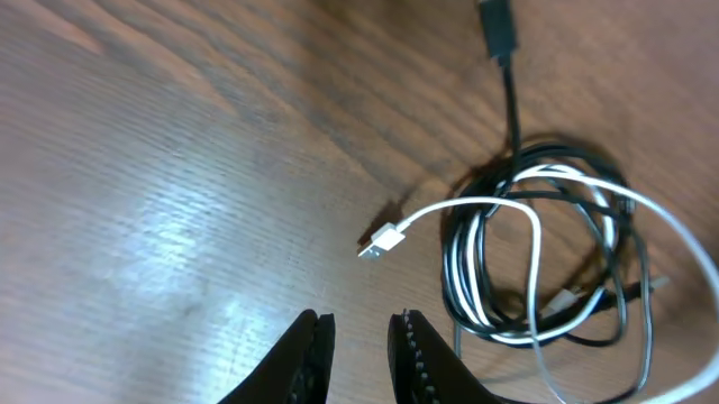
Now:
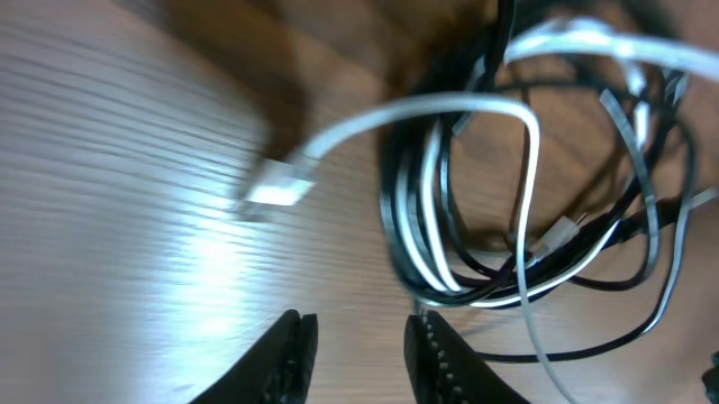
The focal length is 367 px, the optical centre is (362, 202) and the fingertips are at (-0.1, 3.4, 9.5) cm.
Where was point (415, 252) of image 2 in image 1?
[460, 291]
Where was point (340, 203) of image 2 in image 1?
[417, 256]
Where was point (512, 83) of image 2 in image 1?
[521, 193]
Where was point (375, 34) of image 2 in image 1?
[448, 163]
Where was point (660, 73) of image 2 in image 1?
[613, 195]
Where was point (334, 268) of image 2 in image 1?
[406, 302]
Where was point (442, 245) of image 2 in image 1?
[478, 290]
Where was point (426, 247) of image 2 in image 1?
[467, 290]
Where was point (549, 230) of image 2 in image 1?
[554, 298]
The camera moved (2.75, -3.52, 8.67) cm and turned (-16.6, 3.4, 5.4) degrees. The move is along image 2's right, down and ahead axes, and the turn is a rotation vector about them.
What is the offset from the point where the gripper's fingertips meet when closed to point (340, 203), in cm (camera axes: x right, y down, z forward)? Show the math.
Same point in image 1: (417, 256)
Lens distortion: small
Corrected for the turn = (417, 256) rotated by (16.6, -3.4, -5.4) degrees = (395, 145)
Shift in y = 145 - 203 = -58 px
Pixels from centre = 145 - 202 = -57 px
Depth = (focal length * move down - pixels from centre * move ahead) / shift = (367 * (-3.52) - (-57) * 8.67) / (-58) = (-1291.84 - (-494.19)) / (-58) = -797.65 / (-58) = 13.8 cm
Right of the camera = (x - centre x) * depth / focal length = (340 - 362) * 13.8 / 367 = -0.8 cm
Down from the camera = (y - centre y) * depth / focal length = (203 - 202) * 13.8 / 367 = 0.0 cm
Offset = (right, down, depth) - fingertips = (-0.8, 0.0, 13.8) - (-0.1, 3.4, 9.5) = (-0.7, -3.4, 4.3) cm
Is that point where the fingertips would close? no
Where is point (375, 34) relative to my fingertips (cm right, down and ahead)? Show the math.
Same point in image 1: (448, 163)
Lens distortion: small
Corrected for the turn = (448, 163) rotated by (16.6, -3.4, -5.4) degrees = (422, 42)
Shift in x = 422 - 375 = 47 px
Pixels from centre = 422 - 362 = 60 px
Depth = (focal length * move right - pixels from centre * move ahead) / shift = (367 * 2.75 - 60 * 8.67) / 47 = (1009.25 - 520.2) / 47 = 489.05 / 47 = 10.4 cm
Right of the camera = (x - centre x) * depth / focal length = (375 - 362) * 10.4 / 367 = 0.4 cm
Down from the camera = (y - centre y) * depth / focal length = (34 - 202) * 10.4 / 367 = -4.8 cm
Offset = (right, down, depth) - fingertips = (0.4, -4.8, 10.4) - (-0.1, 3.4, 9.5) = (0.5, -8.2, 0.9) cm
Is that point where the fingertips would close? no
